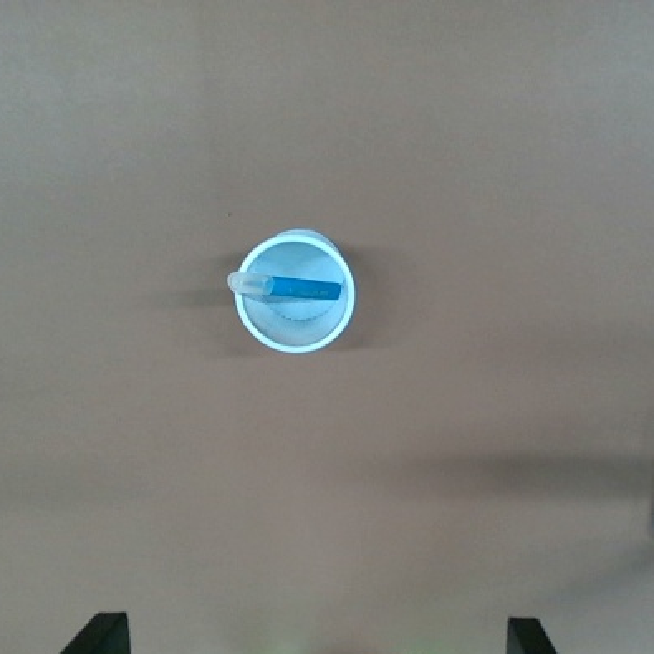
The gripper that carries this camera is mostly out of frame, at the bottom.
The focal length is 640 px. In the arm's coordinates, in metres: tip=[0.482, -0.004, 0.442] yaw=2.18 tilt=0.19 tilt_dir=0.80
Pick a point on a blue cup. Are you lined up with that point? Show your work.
Blue cup: at (298, 327)
Where the gripper would land: (330, 341)
Gap right in the picture ≈ -0.028 m
Gap up in the picture ≈ 0.000 m
Picture right, in the arm's axes = (cos(yaw), sin(yaw)) = (cos(2.18), sin(2.18)) = (-0.572, 0.820)
Picture up, in the arm's axes = (-sin(yaw), cos(yaw)) = (-0.820, -0.572)
Move = gap right * picture right + gap up * picture up = -0.028 * (-0.572, 0.820) + 0.000 * (-0.820, -0.572) = (0.016, -0.023) m
Goal = tip + move = (0.482, -0.004) + (0.016, -0.023) = (0.498, -0.027) m
Length of the move = sqrt(0.016^2 + (-0.023)^2) = 0.028 m
Lined up (within 0.02 m)? 0.028 >= 0.02, so no
